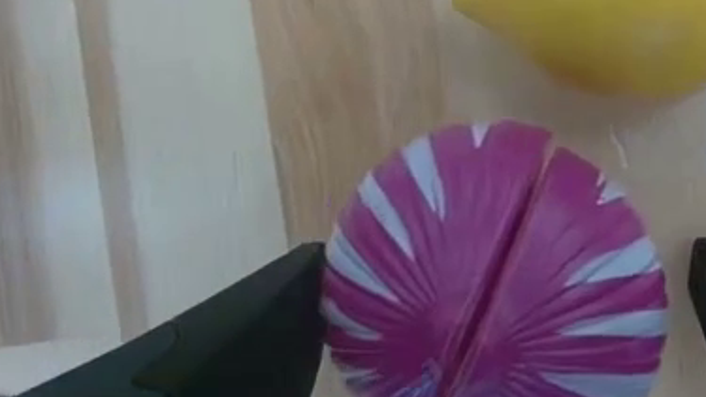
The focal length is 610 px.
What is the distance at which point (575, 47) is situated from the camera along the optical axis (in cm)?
8.3

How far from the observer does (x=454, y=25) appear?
0.391 ft

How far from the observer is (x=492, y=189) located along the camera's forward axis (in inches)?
3.51

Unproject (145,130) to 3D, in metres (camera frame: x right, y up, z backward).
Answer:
(-0.045, 0.016, -0.145)

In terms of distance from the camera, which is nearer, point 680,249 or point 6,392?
point 680,249

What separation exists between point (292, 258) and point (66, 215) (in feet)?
0.25

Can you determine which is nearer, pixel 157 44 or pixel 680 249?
pixel 680 249

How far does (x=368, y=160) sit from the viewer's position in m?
0.13

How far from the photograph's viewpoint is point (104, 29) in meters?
0.15

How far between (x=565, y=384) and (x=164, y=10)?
0.12 metres

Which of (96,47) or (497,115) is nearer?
(497,115)

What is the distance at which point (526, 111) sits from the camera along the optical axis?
0.377 feet

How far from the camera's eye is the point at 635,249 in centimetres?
8.5

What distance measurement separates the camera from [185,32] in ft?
0.46

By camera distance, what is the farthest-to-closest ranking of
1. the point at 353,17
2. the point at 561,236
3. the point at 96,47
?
1. the point at 96,47
2. the point at 353,17
3. the point at 561,236

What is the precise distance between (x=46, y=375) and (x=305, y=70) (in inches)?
3.71

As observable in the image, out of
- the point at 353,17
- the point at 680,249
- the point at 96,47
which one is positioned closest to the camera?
the point at 680,249

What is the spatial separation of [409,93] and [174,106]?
54mm

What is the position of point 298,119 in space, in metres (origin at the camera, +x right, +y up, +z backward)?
(-0.011, 0.017, -0.132)

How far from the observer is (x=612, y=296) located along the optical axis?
0.08m

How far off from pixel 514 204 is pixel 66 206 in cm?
11.0

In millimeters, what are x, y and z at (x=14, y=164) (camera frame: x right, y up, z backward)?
(-79, 9, -158)
